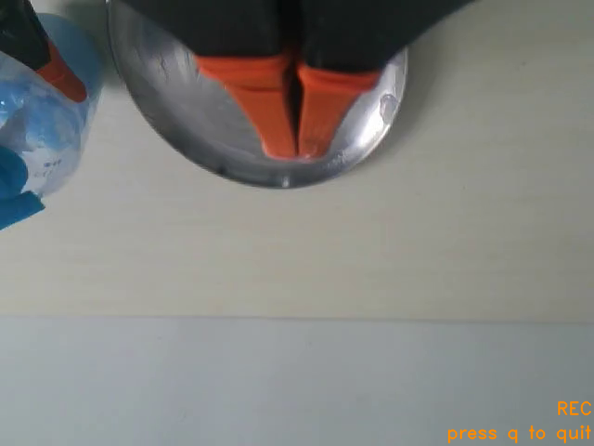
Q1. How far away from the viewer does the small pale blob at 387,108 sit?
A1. Around 376mm

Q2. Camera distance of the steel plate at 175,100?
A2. Around 427mm

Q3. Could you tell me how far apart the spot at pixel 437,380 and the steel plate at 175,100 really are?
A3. Around 418mm

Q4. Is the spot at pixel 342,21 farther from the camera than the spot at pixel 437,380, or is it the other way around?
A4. The spot at pixel 437,380

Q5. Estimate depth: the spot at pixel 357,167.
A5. Around 445mm

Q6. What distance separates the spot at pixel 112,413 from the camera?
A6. Around 619mm

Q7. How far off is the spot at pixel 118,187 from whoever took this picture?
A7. Around 526mm

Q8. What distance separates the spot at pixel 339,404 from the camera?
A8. Around 548mm

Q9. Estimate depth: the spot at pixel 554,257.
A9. Around 481mm

